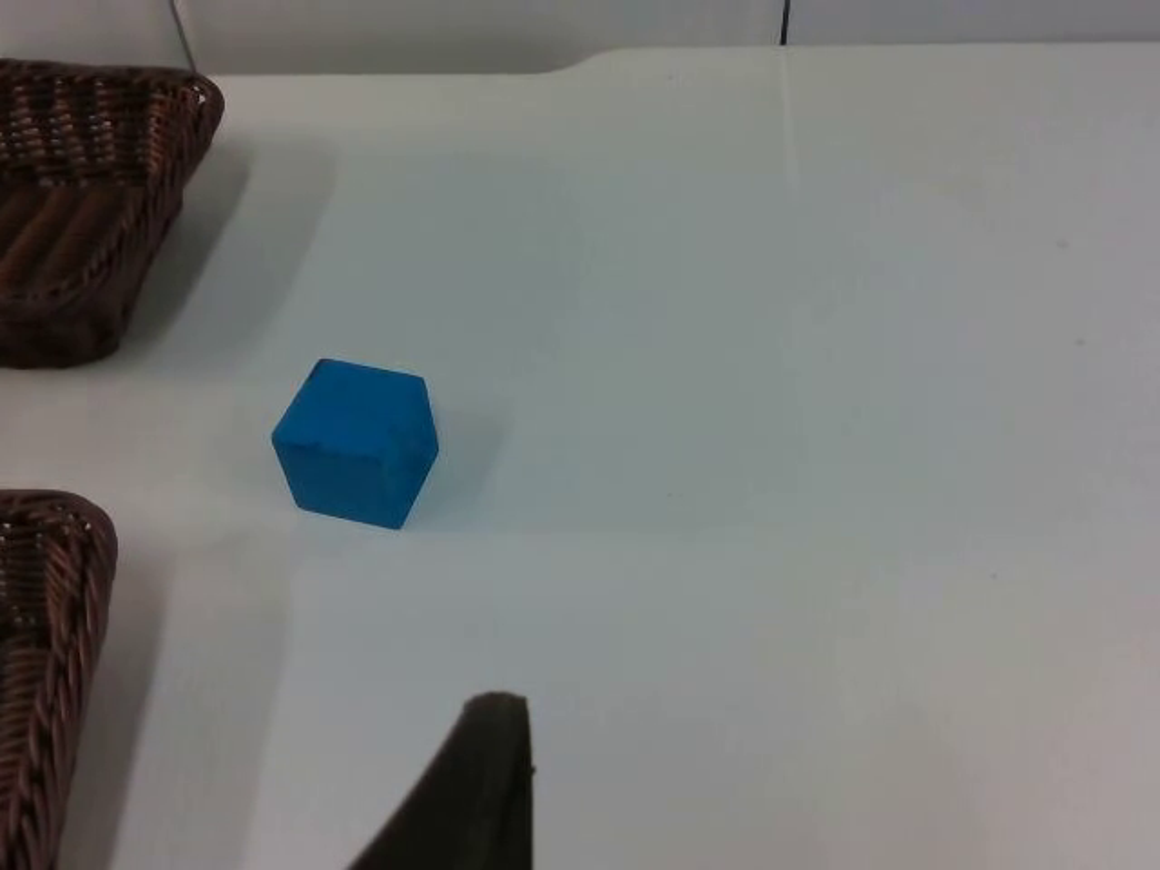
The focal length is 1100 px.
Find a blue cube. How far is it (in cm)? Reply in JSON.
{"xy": [357, 443], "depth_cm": 44.9}
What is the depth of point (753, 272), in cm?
57.9
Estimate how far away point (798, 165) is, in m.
0.637
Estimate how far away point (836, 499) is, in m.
0.481
